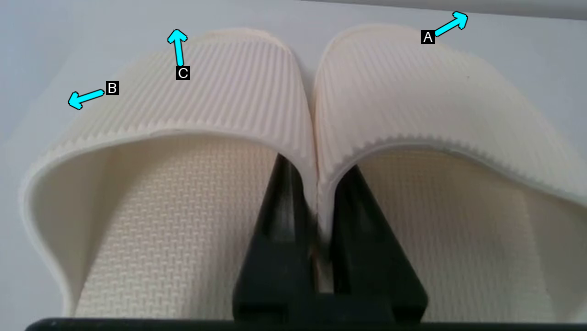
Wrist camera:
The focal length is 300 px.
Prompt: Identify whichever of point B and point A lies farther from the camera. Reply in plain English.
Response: Looking at point B and point A, the one further back is point B.

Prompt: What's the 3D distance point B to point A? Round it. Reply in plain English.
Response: A straight line from point B to point A would be 10 in long.

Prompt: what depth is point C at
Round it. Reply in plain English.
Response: Point C is at a depth of 7 in.

